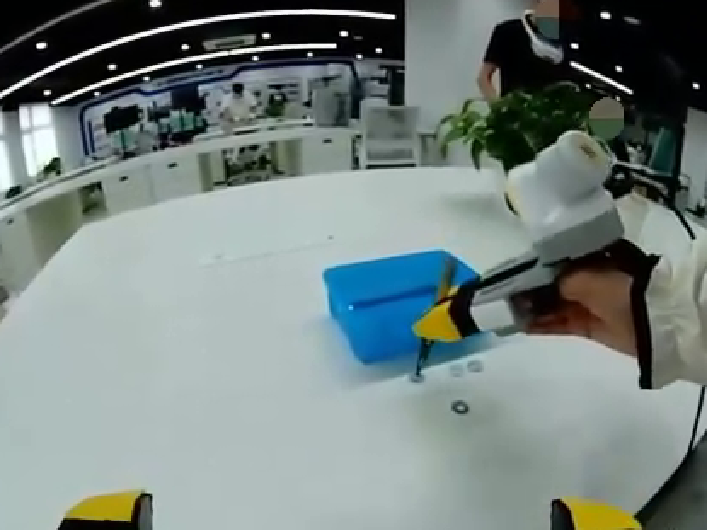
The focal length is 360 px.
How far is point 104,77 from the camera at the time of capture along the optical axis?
4273 millimetres

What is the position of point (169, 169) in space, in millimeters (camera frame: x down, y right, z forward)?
(-745, -1327, 2335)

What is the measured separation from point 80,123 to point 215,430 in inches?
259.71

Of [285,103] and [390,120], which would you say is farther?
[285,103]

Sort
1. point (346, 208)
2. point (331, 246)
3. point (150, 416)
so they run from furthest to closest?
point (346, 208) → point (331, 246) → point (150, 416)

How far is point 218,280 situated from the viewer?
51.4cm

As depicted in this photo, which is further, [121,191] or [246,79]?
[246,79]

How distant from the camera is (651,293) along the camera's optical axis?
16.7 centimetres

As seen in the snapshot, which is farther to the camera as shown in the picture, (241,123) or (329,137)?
(241,123)

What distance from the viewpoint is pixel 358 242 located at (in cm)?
61.8

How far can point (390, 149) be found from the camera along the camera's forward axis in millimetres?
2943

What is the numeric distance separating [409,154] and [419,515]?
3.050 metres

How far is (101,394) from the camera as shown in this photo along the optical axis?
0.297 metres

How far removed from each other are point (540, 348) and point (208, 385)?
355mm

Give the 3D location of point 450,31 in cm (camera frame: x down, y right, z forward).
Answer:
(-217.4, 85.3, 270.6)

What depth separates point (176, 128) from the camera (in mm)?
4818

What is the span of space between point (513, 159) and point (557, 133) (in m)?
0.118

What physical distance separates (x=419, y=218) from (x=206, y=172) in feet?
8.794

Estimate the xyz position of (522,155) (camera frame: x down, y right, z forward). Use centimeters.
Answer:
(-24.0, 34.6, 67.3)

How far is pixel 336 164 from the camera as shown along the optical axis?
2.771m

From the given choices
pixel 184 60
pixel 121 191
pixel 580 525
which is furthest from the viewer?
pixel 184 60

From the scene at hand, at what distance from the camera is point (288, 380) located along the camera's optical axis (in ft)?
1.061

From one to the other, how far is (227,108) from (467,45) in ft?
11.977
